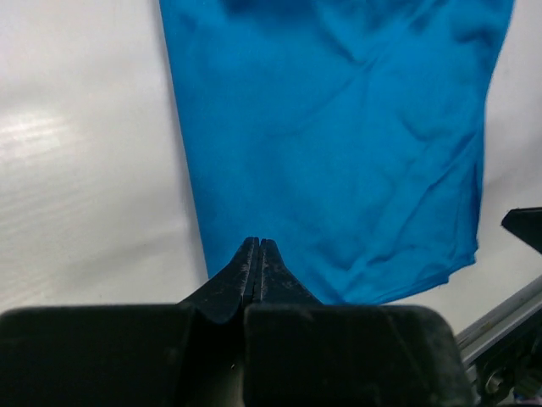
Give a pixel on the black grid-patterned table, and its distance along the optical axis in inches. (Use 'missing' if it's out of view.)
missing

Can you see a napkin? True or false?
true

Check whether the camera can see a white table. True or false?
true

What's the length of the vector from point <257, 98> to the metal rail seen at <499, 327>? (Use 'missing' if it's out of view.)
about 14.5 inches

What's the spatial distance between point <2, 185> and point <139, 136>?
about 2.5 inches

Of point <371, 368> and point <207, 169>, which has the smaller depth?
point <371, 368>

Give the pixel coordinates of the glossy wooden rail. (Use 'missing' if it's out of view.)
missing

